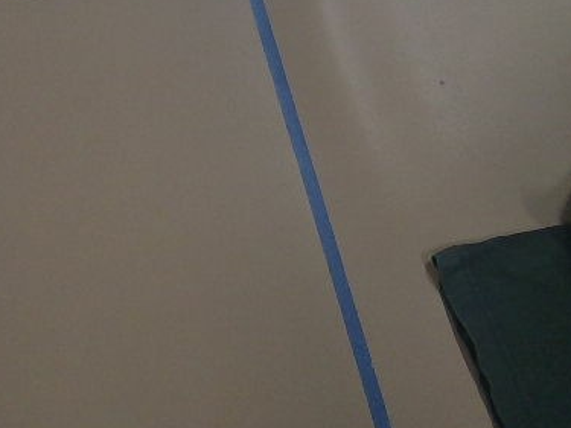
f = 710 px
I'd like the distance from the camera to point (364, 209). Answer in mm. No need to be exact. ~479mm
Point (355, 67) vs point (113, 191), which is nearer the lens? Point (113, 191)
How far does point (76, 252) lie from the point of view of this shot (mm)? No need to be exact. ~425mm
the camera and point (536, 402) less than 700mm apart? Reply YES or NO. YES
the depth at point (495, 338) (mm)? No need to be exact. ~464mm
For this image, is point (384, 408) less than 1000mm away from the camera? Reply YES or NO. YES
